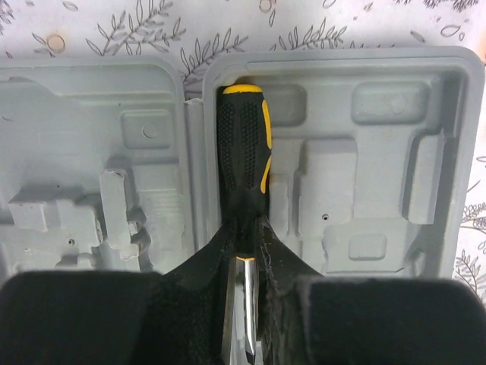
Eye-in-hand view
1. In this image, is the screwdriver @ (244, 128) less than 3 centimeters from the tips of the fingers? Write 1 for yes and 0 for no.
0
